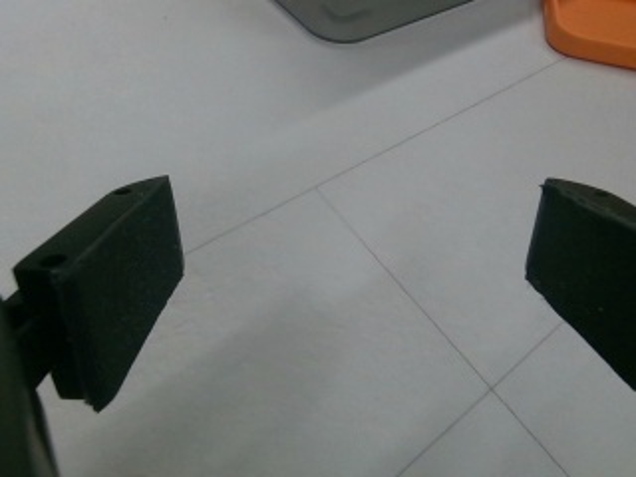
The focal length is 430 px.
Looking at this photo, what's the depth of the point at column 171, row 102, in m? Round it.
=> It's 0.19 m away.
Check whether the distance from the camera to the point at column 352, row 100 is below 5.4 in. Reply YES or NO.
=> NO
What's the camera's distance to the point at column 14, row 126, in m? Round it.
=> 0.17 m, roughly.
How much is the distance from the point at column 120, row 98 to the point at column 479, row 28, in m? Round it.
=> The distance is about 0.19 m.
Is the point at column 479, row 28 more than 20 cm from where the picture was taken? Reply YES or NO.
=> YES
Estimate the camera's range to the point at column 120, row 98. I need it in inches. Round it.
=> It's 7 in away.
